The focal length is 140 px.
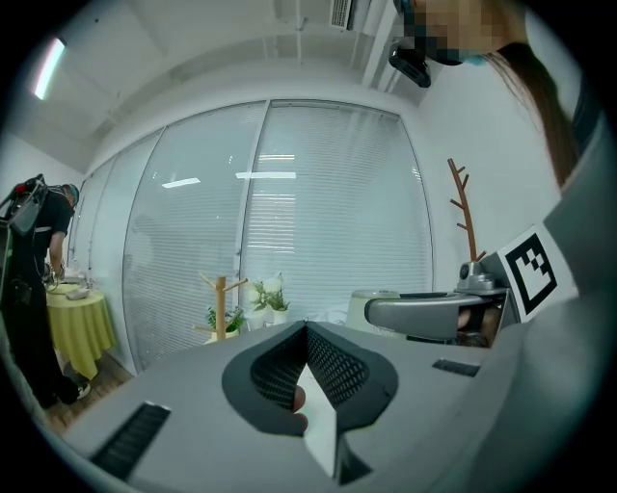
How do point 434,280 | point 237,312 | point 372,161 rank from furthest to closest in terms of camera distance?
point 372,161 → point 434,280 → point 237,312

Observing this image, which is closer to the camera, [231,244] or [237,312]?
[237,312]

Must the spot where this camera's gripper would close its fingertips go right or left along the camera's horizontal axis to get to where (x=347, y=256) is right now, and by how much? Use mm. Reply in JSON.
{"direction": "right", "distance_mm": 184}

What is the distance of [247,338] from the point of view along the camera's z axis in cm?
7.6

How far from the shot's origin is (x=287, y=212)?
2.372ft

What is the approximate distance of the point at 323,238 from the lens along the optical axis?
2.322 ft

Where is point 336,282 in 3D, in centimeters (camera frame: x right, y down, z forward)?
(13.7, 17.5, 68.1)

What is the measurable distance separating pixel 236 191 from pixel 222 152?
34.8 cm

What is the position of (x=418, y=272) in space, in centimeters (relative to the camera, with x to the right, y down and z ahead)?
(61.4, 14.9, 68.9)

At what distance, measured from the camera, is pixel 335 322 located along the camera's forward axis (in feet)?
1.623

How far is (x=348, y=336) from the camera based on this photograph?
0.078 m

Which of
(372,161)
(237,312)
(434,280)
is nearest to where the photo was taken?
(237,312)

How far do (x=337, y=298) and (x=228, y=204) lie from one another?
29.38 inches

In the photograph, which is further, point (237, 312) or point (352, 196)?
point (352, 196)

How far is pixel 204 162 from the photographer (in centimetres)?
75.5

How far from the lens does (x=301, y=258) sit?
695 mm

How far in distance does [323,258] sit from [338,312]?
0.263 metres

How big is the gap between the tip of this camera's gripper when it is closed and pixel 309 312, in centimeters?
61.0

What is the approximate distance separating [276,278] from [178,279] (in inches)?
25.37

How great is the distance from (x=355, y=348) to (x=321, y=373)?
36 mm

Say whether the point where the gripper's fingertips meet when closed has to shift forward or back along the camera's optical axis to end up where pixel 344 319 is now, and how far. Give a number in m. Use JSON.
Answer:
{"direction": "forward", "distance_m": 0.387}

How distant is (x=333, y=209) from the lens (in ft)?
2.388

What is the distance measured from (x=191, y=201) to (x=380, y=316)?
3.374 feet

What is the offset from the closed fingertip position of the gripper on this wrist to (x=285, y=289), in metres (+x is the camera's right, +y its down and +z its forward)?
(-0.116, 0.154, 0.566)

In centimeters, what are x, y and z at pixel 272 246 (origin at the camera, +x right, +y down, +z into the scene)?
(-17.7, -0.2, 70.0)

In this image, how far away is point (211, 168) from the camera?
0.747m
